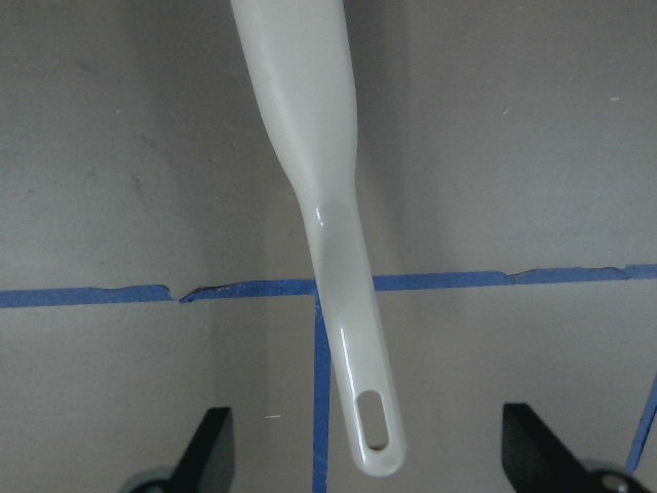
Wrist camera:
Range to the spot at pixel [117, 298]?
From the look of it, the spot at pixel [117, 298] is 0.255 meters from the camera.
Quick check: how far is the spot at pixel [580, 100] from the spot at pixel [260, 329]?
The estimated distance from the spot at pixel [260, 329] to the spot at pixel [580, 100] is 0.214 meters.
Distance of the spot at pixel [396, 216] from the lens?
From the viewpoint of this photo, the spot at pixel [396, 216] is 0.258 meters away.
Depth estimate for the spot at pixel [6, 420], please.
The picture puts the spot at pixel [6, 420] at a depth of 0.274 meters.
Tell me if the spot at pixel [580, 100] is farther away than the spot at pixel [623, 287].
no
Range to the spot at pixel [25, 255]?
In camera coordinates, the spot at pixel [25, 255] has a depth of 0.239 meters.
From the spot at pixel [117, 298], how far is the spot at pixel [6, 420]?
The spot at pixel [117, 298] and the spot at pixel [6, 420] are 0.107 meters apart.
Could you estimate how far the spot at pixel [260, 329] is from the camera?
Along the camera's viewing axis, the spot at pixel [260, 329] is 0.274 meters out.
